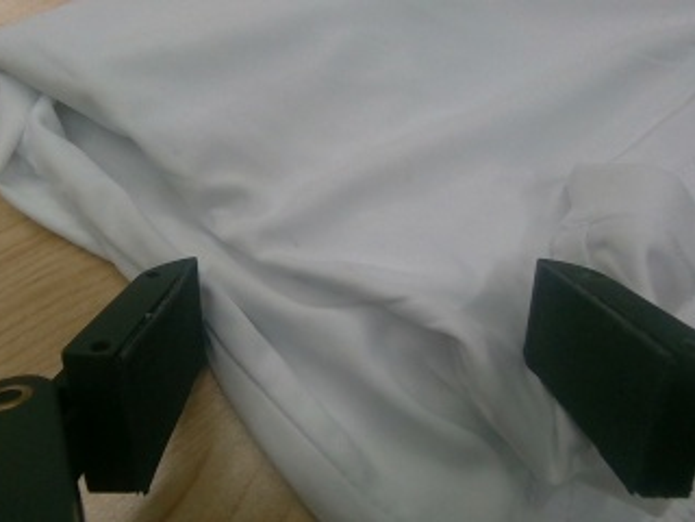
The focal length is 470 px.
Checking the spot at <567, 199> against the spot at <268, 331>, the one with less depth is the spot at <268, 331>.
The depth of the spot at <357, 475> is 8.1 centimetres.
In camera coordinates, the spot at <389, 440> has a depth of 8.5 centimetres.
The depth of the spot at <444, 185> is 11.4 centimetres.
The estimated distance from the spot at <111, 44> to the spot at <168, 194> is 4.9 centimetres.
